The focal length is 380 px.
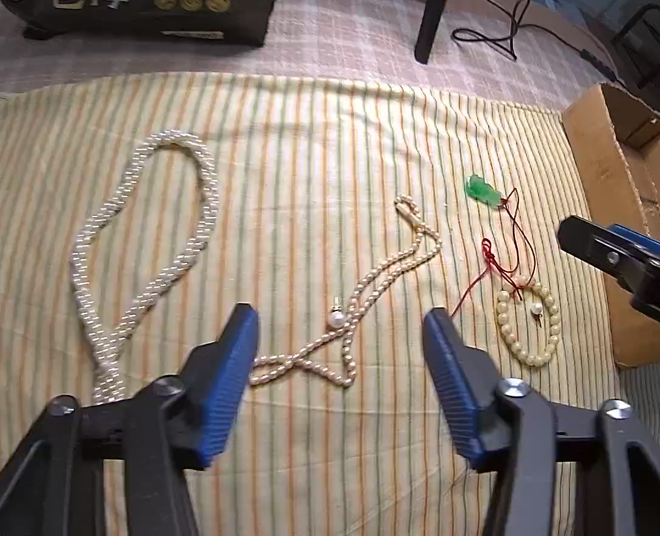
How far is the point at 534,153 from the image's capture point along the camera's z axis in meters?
0.282

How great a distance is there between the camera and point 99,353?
15.6 centimetres

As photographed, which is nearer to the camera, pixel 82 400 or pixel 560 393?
pixel 82 400

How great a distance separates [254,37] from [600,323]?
0.355 m

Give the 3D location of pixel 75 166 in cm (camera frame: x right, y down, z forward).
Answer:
(-15.4, -5.5, 18.3)

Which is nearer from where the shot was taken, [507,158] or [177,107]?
[177,107]

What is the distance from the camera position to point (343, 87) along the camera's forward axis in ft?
0.797

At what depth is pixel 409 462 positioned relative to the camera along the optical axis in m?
0.187

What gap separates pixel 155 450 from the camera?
5.9cm

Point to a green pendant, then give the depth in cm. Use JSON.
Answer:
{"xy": [483, 189], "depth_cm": 25.1}

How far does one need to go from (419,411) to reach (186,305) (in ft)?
0.449

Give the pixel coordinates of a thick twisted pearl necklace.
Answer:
(141,261)

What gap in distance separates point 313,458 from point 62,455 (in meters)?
0.144

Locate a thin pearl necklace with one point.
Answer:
[367, 297]

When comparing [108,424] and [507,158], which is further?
[507,158]

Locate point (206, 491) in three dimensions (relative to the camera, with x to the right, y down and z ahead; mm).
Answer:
(-62, 115, 159)

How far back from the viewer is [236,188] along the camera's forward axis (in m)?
0.207

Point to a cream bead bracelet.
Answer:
(529,325)

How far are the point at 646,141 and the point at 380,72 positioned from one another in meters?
0.353

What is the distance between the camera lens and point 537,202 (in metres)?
0.263

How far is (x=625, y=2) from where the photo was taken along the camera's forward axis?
1180 mm
